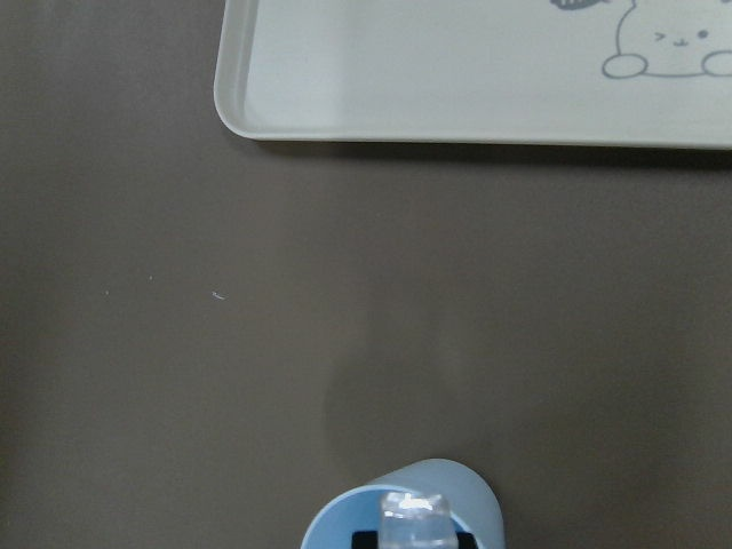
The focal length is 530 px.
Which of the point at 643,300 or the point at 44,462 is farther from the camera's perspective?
the point at 44,462

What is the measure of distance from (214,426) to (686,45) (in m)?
0.317

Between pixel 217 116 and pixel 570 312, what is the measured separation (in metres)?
0.240

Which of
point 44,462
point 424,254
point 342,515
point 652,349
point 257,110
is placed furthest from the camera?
point 44,462

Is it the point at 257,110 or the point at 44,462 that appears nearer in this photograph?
the point at 257,110

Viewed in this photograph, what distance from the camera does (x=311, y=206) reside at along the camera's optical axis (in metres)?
0.306

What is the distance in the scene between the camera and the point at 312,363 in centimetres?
29.7

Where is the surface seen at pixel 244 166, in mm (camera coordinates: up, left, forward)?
(65, 76, 325)

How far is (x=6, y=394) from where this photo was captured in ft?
1.258

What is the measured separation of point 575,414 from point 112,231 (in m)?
0.307

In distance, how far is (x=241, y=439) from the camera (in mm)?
309

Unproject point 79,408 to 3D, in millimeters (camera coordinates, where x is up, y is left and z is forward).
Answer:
(-92, 195, 357)

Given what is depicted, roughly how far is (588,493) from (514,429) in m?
0.042

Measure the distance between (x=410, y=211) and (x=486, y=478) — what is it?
0.141m

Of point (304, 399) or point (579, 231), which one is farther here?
point (304, 399)

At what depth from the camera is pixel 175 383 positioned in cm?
33.0

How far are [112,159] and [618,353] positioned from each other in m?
0.336

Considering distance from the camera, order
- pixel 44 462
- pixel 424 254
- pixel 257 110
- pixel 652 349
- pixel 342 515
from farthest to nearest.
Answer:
pixel 44 462
pixel 257 110
pixel 424 254
pixel 652 349
pixel 342 515

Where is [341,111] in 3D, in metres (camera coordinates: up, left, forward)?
(0.092, 0.015, 0.302)

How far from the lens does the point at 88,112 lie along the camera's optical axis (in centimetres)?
37.7

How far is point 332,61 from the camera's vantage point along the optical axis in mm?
307

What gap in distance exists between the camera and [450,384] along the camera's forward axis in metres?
0.268

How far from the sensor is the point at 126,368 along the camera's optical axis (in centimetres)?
34.5
